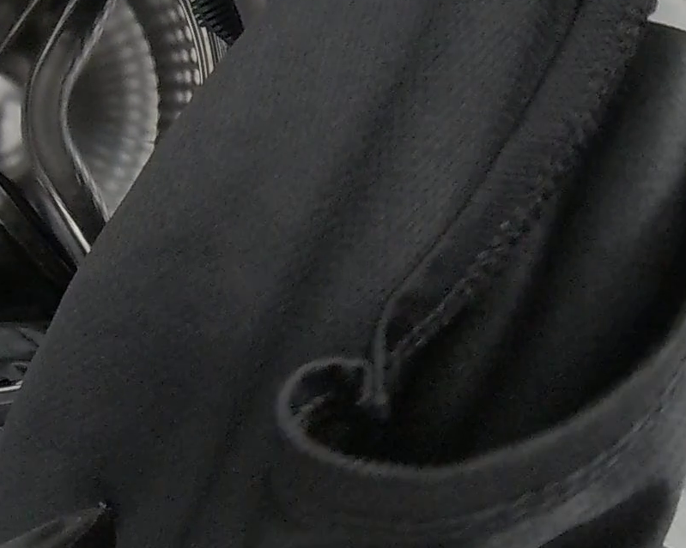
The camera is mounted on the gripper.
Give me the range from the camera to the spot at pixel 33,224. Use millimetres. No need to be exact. Roughly 384 mm.
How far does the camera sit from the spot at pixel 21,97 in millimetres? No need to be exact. I'd say 332 mm.
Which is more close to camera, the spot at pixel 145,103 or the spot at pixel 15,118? I'd say the spot at pixel 15,118.
